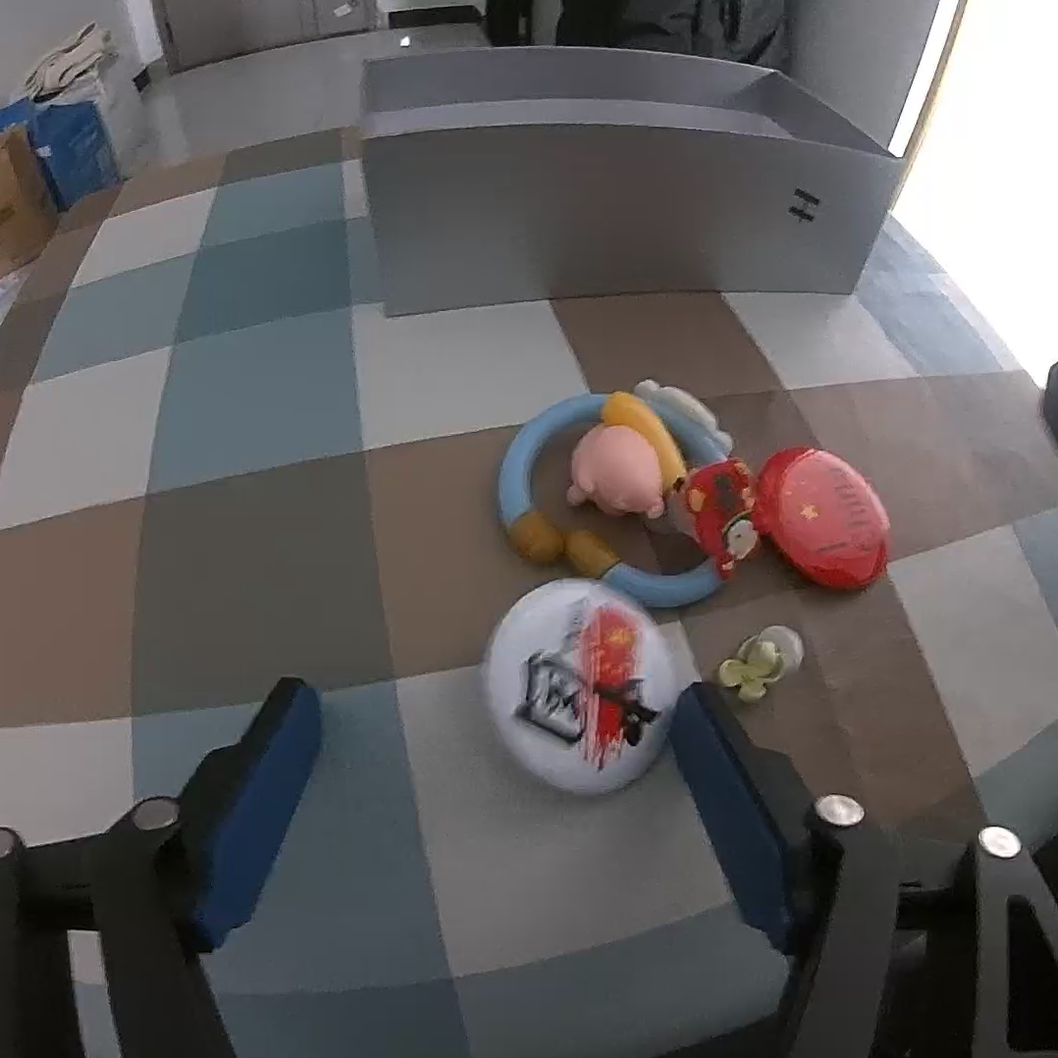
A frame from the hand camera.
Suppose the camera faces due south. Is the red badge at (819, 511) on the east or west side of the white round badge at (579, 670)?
West
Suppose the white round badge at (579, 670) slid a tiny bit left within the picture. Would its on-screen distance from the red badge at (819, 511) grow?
Yes
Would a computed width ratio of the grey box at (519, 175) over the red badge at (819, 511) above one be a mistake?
No
